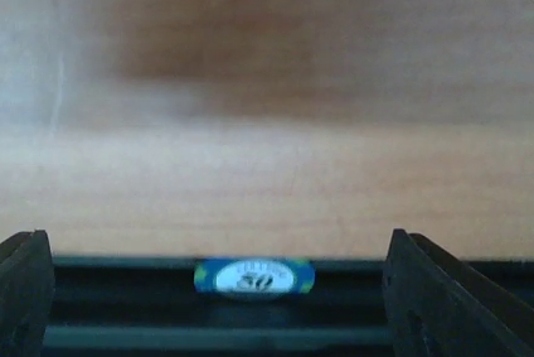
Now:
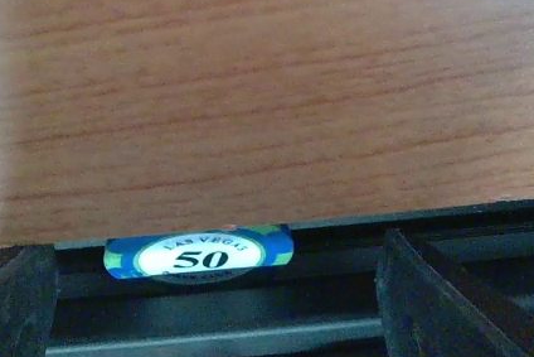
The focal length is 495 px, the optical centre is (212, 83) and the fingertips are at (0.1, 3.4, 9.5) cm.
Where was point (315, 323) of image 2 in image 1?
[323, 328]
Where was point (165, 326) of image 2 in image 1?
[222, 323]
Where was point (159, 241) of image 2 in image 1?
[233, 264]
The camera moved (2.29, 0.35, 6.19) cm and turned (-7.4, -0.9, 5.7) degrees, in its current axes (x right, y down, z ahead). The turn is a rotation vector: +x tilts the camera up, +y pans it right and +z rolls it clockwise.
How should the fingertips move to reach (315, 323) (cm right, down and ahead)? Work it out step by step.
In image 1: (323, 328)
Lens distortion: small
Without the rotation = (323, 328) rotated by (7.4, 0.9, -5.7) degrees = (345, 242)
Parallax in y = 242 - 323 = -81 px
Pixels from centre = 242 - 83 = 159 px
Depth = (focal length · move down - pixels from centre · move ahead) / parallax = (495 · 0.35 - 159 · 6.19) / (-81) = (173.25 - 984.21) / (-81) = -810.96 / (-81) = 10.0 cm
Right of the camera = (x - centre x) · depth / focal length = (315 - 212) · 10.0 / 495 = 2.1 cm
Down from the camera = (y - centre y) · depth / focal length = (323 - 83) · 10.0 / 495 = 4.8 cm
Offset = (right, down, depth) - fingertips = (2.1, 4.8, 10.0) - (0.1, 3.4, 9.5) = (2.0, 1.4, 0.5) cm
Between the fingers? maybe
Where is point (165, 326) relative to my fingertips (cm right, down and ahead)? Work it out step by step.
In image 1: (222, 323)
Lens distortion: small
Without the rotation = (222, 323) rotated by (7.4, 0.9, -5.7) degrees = (249, 246)
Parallax in x = 249 - 165 = 84 px
Pixels from centre = 249 - 212 = 37 px
Depth = (focal length · move right - pixels from centre · move ahead) / parallax = (495 · 2.29 - 37 · 6.19) / 84 = (1133.55 - 229.03) / 84 = 904.52 / 84 = 10.8 cm
Right of the camera = (x - centre x) · depth / focal length = (165 - 212) · 10.8 / 495 = -1.0 cm
Down from the camera = (y - centre y) · depth / focal length = (326 - 83) · 10.8 / 495 = 5.3 cm
Offset = (right, down, depth) - fingertips = (-1.0, 5.3, 10.8) - (0.1, 3.4, 9.5) = (-1.1, 1.9, 1.3) cm
Between the fingers? no
